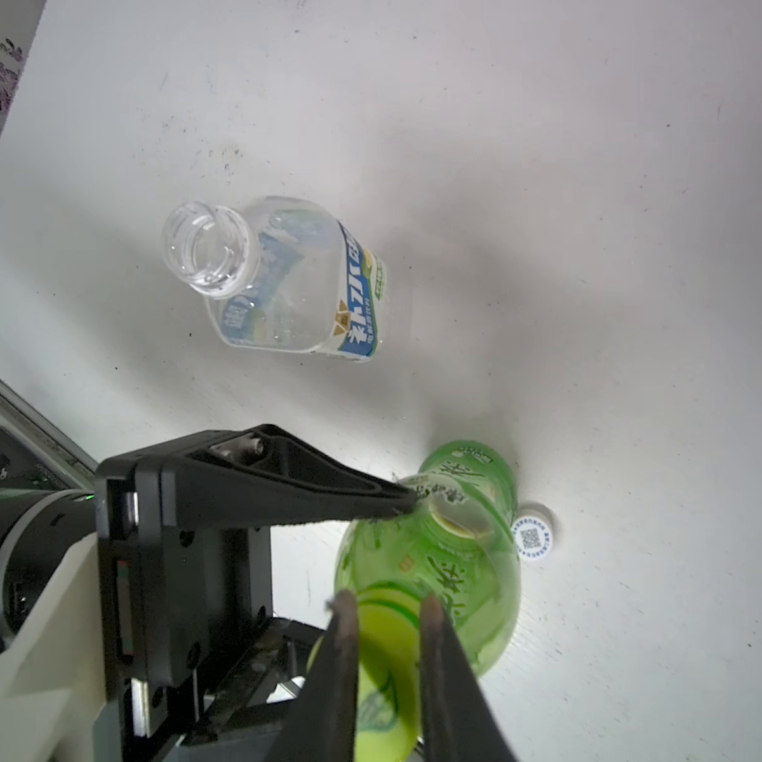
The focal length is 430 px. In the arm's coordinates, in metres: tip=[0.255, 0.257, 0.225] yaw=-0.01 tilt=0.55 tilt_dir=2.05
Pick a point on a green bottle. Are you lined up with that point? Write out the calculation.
Green bottle: at (445, 551)
Spot straight below the gripper: (395, 606)
Error right in the picture ≈ 0.006 m
Error up in the picture ≈ 0.000 m
Picture right, in the arm's axes = (cos(yaw), sin(yaw)) = (cos(-0.01), sin(-0.01)) = (1.000, -0.010)
Picture up, in the arm's axes = (-sin(yaw), cos(yaw)) = (0.010, 1.000)
Move = error right · picture right + error up · picture up = 0.006 · (1.000, -0.010) + 0.000 · (0.010, 1.000) = (0.006, 0.000) m
Target = tip + move = (0.255, 0.257) + (0.006, 0.000) = (0.261, 0.257) m
Length of the move = √(0.006² + 0.000²) = 0.006 m
Lined up (within 0.02 m)? 0.006 < 0.02, so yes
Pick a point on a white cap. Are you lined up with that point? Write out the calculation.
White cap: at (534, 522)
Spot straight below the gripper: (395, 606)
Error right in the picture ≈ 0.042 m
Error up in the picture ≈ -0.036 m (as if seen from straight overhead; perspective puts the point's pixel above the landing spot)
Picture right, in the arm's axes = (cos(yaw), sin(yaw)) = (cos(-0.01), sin(-0.01)) = (1.000, -0.010)
Picture up, in the arm's axes = (-sin(yaw), cos(yaw)) = (0.010, 1.000)
Move = error right · picture right + error up · picture up = 0.042 · (1.000, -0.010) + (-0.036) · (0.010, 1.000) = (0.042, -0.036) m
Target = tip + move = (0.255, 0.257) + (0.042, -0.036) = (0.297, 0.221) m
Length of the move = √(0.042² + (-0.036)²) = 0.055 m
Lined up (within 0.02 m)? 0.055 ≥ 0.02, so no
